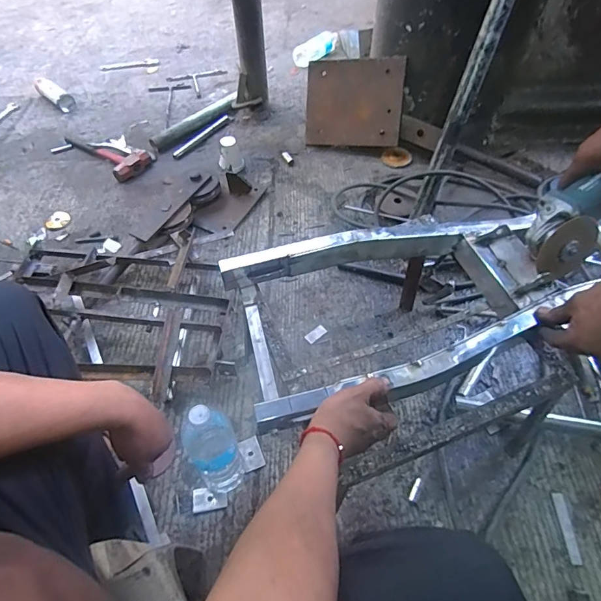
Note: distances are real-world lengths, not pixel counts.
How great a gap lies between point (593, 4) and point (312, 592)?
1481mm

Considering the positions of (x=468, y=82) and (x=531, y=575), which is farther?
(x=468, y=82)

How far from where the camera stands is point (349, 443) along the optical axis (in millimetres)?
493

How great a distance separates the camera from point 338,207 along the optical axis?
1.25 metres

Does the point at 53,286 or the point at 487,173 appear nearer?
the point at 53,286

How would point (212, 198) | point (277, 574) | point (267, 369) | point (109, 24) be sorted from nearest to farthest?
point (277, 574) → point (267, 369) → point (212, 198) → point (109, 24)

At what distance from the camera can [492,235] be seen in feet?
2.25

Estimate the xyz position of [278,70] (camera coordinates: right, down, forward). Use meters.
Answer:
(-0.096, -0.983, 1.800)

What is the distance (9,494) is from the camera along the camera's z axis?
0.42 meters

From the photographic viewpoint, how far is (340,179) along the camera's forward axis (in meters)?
1.34

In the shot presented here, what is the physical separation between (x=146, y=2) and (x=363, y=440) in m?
2.70

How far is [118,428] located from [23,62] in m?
2.22

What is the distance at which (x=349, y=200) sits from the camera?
50.30 inches

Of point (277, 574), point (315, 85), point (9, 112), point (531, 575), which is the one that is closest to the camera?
point (277, 574)

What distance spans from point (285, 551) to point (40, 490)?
28.3 cm

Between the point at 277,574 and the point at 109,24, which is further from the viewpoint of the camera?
the point at 109,24

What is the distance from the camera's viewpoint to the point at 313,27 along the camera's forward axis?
2.04m

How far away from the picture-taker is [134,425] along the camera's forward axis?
47.8 centimetres

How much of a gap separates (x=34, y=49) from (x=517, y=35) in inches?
83.89

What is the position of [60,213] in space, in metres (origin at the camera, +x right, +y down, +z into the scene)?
(-0.725, -0.264, 1.262)

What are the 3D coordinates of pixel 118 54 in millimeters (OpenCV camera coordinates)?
(-854, -1153, 1947)

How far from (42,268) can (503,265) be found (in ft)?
3.60

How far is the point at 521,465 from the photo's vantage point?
816 millimetres
